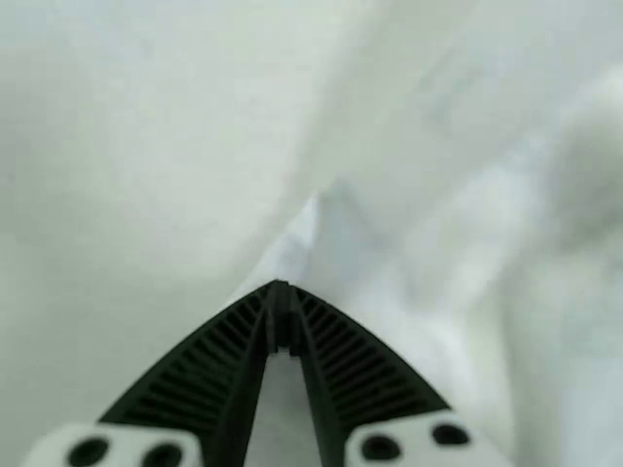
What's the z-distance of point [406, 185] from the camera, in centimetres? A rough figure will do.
approximately 12 centimetres
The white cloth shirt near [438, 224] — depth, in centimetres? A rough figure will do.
approximately 12 centimetres
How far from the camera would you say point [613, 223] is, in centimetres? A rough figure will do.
approximately 12 centimetres
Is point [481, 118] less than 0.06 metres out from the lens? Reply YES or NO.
NO
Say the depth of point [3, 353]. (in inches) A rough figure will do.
approximately 6 inches
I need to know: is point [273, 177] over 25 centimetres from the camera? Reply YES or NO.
NO
